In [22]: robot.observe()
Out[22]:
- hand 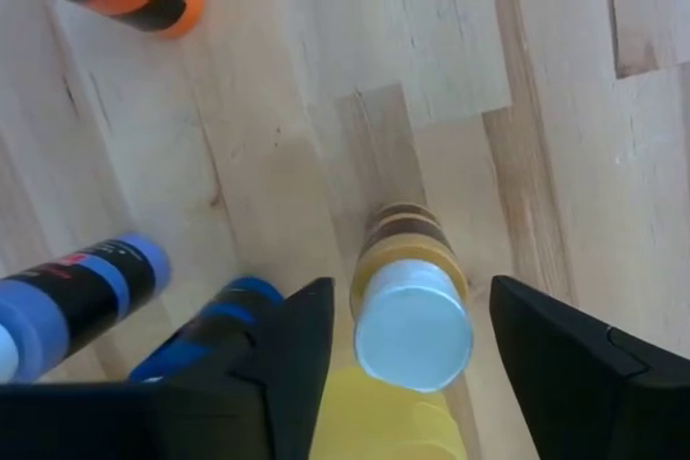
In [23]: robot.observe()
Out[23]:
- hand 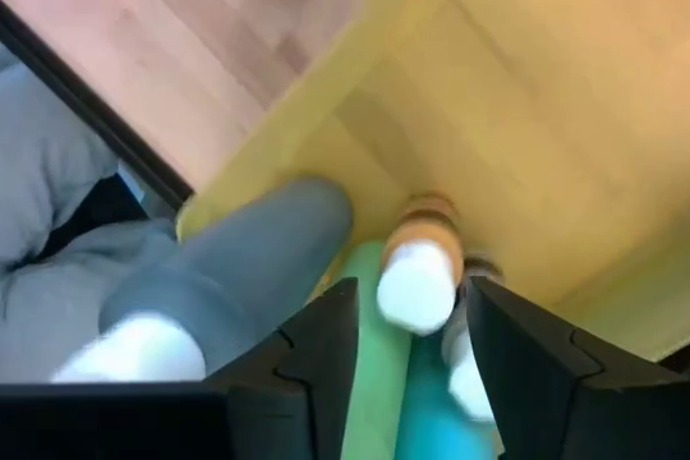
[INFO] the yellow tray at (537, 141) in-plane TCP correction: right: 69 millimeters, up: 22 millimeters
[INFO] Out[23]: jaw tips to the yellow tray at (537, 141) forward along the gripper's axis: 121 millimeters
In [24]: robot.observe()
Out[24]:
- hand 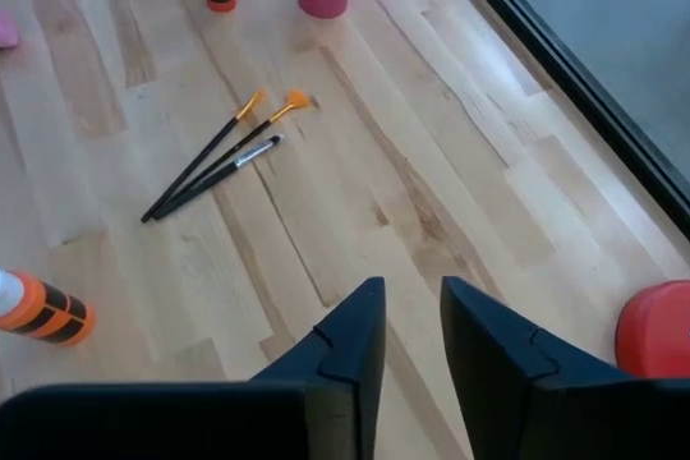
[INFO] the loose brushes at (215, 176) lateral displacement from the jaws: left: 161 millimeters
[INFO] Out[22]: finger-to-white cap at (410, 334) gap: 21 millimeters
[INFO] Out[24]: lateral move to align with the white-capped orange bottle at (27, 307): left: 222 millimeters
